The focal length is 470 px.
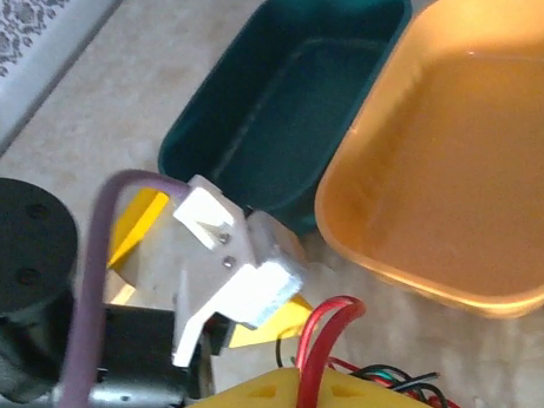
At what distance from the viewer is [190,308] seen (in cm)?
21.1

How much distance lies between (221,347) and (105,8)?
2.426 ft

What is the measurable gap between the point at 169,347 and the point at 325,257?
0.555ft

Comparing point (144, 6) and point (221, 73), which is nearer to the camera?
point (221, 73)

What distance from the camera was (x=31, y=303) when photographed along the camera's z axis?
150 mm

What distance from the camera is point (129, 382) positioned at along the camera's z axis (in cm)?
21.3

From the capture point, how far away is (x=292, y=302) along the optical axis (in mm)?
304

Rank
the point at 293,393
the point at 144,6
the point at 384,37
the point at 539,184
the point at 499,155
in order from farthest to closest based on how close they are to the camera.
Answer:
1. the point at 144,6
2. the point at 384,37
3. the point at 499,155
4. the point at 539,184
5. the point at 293,393

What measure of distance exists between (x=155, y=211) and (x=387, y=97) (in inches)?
9.71

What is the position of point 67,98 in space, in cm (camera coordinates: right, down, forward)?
(-28.4, -14.7, 66.4)

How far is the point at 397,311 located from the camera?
317 mm

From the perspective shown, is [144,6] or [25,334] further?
[144,6]

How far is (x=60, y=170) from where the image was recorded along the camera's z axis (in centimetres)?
58.0

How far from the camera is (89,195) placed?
529 mm

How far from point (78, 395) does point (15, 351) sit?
0.05 m

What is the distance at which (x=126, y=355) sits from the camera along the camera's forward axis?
21.6 cm

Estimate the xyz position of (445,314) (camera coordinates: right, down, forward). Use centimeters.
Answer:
(11.6, 7.4, 30.2)

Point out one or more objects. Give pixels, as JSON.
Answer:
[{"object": "red strand", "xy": [331, 307]}]
